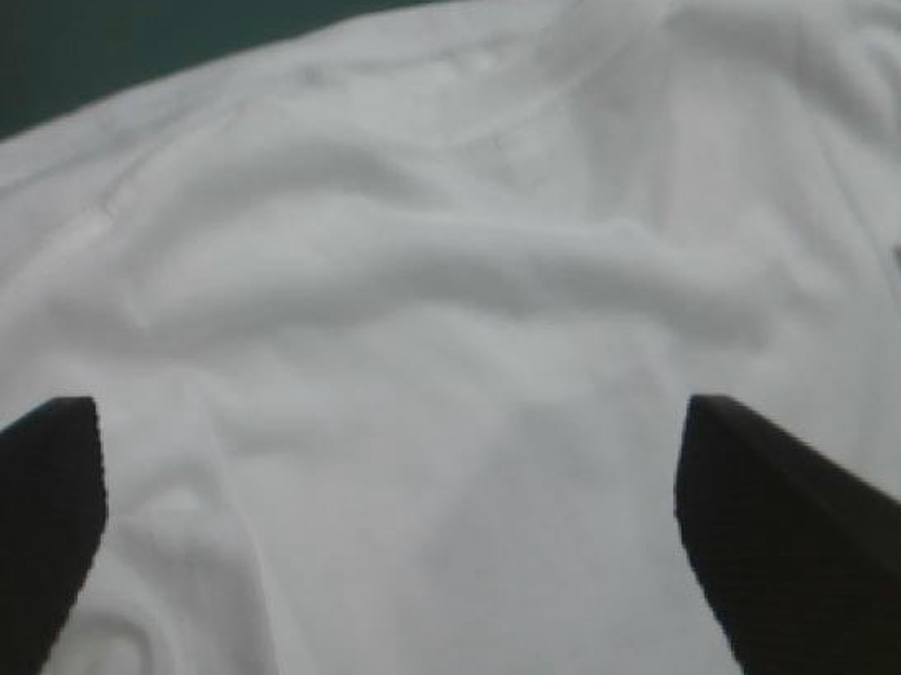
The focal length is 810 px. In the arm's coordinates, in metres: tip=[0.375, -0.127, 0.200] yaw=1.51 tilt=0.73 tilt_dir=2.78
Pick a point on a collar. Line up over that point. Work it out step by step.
Collar: pixel (576, 48)
Spot straight below the gripper: (285, 488)
Offset right in the image: about 0.109 m
Offset up in the image: about 0.162 m
Image right, in the arm's axes = (cos(yaw), sin(yaw)) = (cos(1.51), sin(1.51)) = (0.061, 0.998)
Image up, in the arm's axes = (-sin(yaw), cos(yaw)) = (-0.998, 0.061)
Move = offset right * image right + offset up * image up = 0.109 * (0.061, 0.998) + 0.162 * (-0.998, 0.061) = (-0.155, 0.119) m
Target = tip + move = (0.375, -0.127) + (-0.155, 0.119) = (0.220, -0.008) m
Distance to move = sqrt((-0.155)^2 + 0.119^2) = 0.195 m
Lined up before moving (within 0.02 m)? 0.195 >= 0.02, so no
